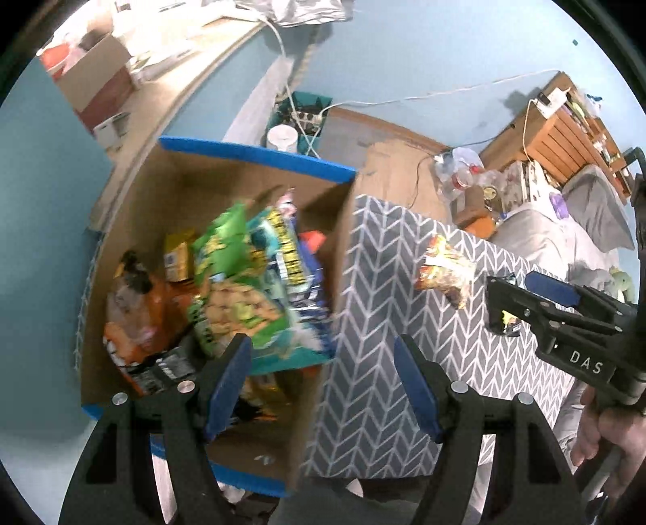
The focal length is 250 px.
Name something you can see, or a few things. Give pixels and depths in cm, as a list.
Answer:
- cardboard box [226,170]: 24.5 cm

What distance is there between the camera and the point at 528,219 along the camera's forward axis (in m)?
0.775

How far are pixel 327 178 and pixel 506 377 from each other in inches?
16.36

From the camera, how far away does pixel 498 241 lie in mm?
964

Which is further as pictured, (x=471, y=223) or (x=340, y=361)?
(x=471, y=223)

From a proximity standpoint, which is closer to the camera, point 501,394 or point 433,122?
point 501,394

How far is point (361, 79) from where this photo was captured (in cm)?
94.4

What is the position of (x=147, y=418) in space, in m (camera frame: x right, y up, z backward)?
(-0.057, -0.049, -0.056)

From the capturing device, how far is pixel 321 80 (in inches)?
39.01

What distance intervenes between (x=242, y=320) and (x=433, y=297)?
0.256 m

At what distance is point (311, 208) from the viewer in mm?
285

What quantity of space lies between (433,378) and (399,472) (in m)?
0.309

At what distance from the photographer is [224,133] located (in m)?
0.622

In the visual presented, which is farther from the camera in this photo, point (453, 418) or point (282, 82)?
point (282, 82)

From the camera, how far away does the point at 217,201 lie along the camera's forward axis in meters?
0.300

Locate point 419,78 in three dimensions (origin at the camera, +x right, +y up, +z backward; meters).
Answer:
(0.469, 0.914, -0.844)

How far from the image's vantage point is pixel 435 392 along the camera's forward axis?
71 mm

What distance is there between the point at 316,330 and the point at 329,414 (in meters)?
0.155
